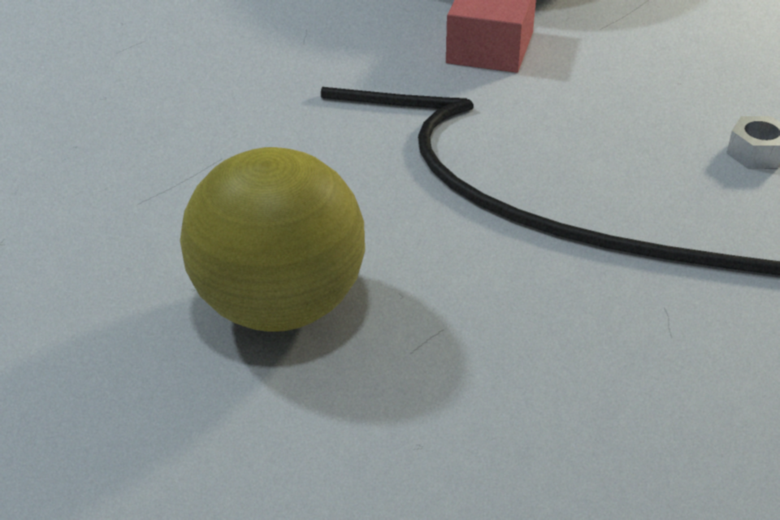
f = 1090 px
**Question:** From the camera's point of view, is the block or the ball farther away?
(a) the ball
(b) the block
**Answer:** b

**Question:** How far is the nut from me, looking through this camera?
(a) 1.39 m
(b) 0.52 m
(c) 0.85 m
(d) 2.26 m
**Answer:** b

**Question:** How far should the jaws open to grab the ball?
(a) 0.11 m
(b) 0.07 m
**Answer:** b

**Question:** Quick check: how far is the ball at pixel [272, 239] from the nut at pixel [756, 142]?
(a) 0.16 m
(b) 0.67 m
(c) 0.41 m
(d) 0.26 m
**Answer:** d

